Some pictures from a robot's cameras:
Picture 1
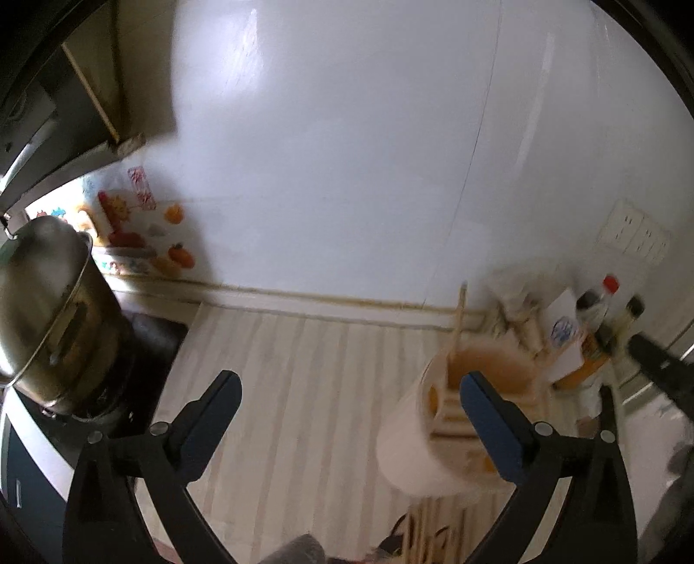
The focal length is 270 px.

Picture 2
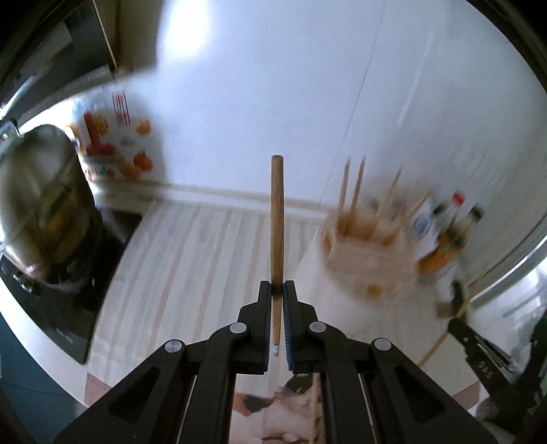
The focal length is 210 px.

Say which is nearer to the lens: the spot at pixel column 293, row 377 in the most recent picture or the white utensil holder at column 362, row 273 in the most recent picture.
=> white utensil holder at column 362, row 273 in the most recent picture
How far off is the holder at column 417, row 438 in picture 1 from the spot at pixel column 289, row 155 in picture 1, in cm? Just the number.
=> 31.0
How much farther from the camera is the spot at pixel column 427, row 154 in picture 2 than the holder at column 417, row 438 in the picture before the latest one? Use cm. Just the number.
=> 15.1
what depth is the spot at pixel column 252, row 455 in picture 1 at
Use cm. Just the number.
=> 31.4
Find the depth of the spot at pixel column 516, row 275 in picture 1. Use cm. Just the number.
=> 34.7
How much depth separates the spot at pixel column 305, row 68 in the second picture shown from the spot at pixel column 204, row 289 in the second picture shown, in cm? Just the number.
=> 12.2
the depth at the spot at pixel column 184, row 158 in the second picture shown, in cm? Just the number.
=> 41.3
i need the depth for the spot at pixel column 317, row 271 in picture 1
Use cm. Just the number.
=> 41.1
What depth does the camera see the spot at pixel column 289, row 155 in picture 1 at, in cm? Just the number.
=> 27.0
